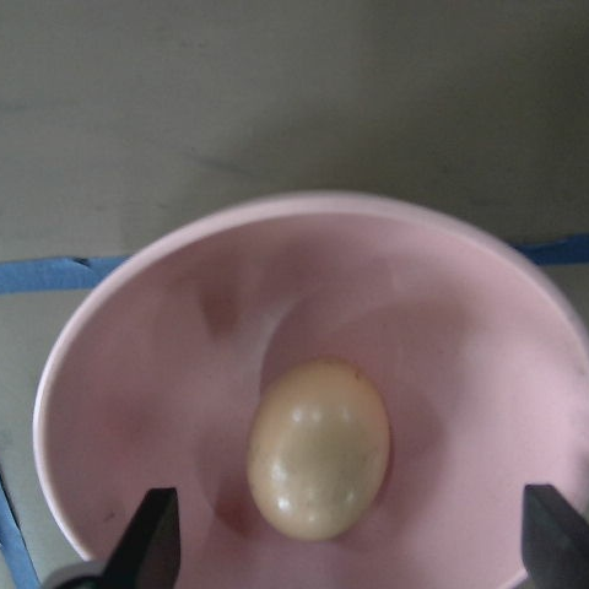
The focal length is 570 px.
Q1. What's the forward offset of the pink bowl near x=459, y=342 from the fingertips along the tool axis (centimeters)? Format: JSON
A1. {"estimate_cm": 1.3}

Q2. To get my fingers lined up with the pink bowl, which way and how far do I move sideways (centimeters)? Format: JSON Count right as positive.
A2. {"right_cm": 3.4}

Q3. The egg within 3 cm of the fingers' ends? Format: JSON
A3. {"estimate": true}

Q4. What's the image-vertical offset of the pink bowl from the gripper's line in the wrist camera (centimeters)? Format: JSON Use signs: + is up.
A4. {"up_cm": 4.3}

